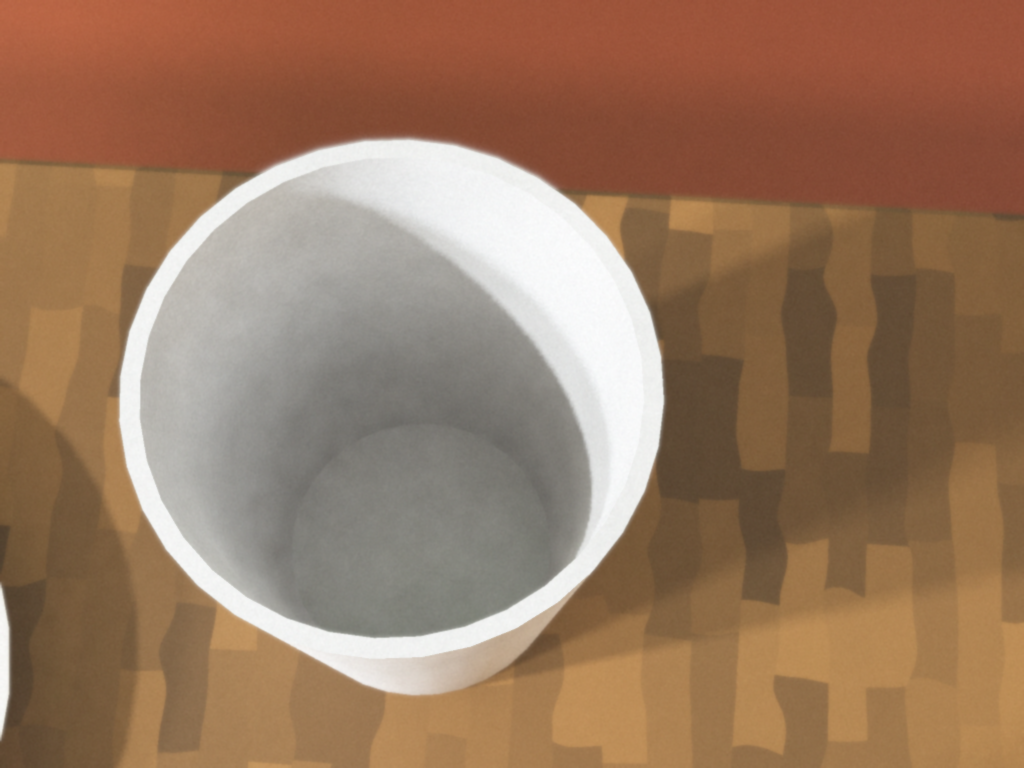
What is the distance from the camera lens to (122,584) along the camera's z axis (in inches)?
16.41

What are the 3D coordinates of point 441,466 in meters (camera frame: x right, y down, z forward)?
(-0.014, 0.017, 0.420)

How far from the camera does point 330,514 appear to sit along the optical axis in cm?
41.7

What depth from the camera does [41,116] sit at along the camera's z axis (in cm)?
116.6

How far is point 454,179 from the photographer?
330 millimetres

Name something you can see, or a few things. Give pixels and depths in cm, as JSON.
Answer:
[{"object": "cup", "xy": [393, 407], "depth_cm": 41.4}]

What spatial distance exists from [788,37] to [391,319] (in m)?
0.843

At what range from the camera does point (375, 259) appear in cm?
35.7

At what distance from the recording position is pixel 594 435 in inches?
14.11

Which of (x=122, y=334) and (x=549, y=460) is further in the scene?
(x=122, y=334)

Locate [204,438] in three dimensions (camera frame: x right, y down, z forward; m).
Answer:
(-0.052, 0.009, 0.351)

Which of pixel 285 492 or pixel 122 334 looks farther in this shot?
pixel 122 334

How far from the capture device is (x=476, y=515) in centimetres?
41.7

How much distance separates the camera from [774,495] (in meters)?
0.422

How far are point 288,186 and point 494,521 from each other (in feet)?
0.367

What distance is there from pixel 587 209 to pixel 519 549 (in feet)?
0.251

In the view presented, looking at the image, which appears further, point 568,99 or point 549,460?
point 568,99

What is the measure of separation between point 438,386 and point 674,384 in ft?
0.177
